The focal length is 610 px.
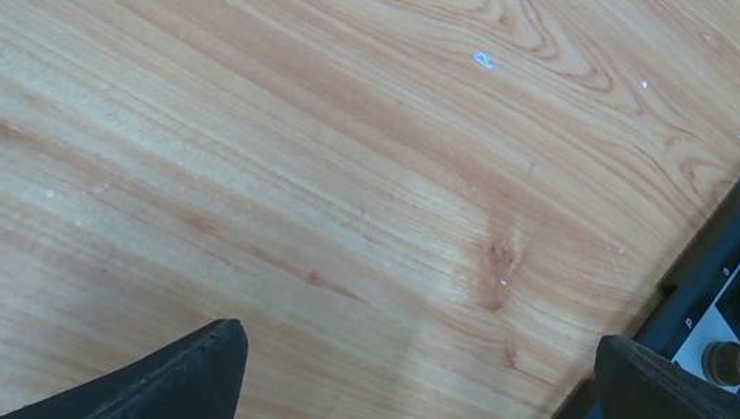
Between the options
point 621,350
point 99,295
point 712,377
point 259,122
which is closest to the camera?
point 621,350

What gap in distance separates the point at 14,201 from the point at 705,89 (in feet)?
0.908

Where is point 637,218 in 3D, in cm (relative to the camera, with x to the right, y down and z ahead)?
(11.1, 0.4, 24.5)

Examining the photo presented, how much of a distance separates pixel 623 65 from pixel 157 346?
214mm

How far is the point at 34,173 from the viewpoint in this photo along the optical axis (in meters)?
0.171

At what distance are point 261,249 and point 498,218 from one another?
8.7cm

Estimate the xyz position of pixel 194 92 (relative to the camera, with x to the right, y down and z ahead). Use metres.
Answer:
(-0.052, -0.034, 0.192)

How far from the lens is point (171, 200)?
182 millimetres

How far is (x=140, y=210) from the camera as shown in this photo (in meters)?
0.179

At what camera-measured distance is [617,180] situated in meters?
0.246

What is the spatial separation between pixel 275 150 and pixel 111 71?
50mm

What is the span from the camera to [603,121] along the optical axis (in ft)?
0.817

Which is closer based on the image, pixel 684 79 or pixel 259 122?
pixel 259 122

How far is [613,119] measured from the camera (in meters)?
0.251

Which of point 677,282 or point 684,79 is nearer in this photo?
point 677,282

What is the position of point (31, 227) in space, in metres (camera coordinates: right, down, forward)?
(-0.089, 0.005, 0.168)

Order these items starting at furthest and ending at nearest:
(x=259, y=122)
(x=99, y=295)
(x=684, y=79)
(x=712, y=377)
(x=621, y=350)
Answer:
(x=684, y=79)
(x=712, y=377)
(x=259, y=122)
(x=99, y=295)
(x=621, y=350)

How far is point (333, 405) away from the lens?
18.5 cm

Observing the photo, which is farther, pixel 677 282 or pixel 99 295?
pixel 677 282

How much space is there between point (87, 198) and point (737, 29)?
299mm

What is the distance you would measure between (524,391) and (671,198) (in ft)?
0.367

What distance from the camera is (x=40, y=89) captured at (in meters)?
0.177

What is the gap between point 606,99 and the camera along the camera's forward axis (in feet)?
0.828
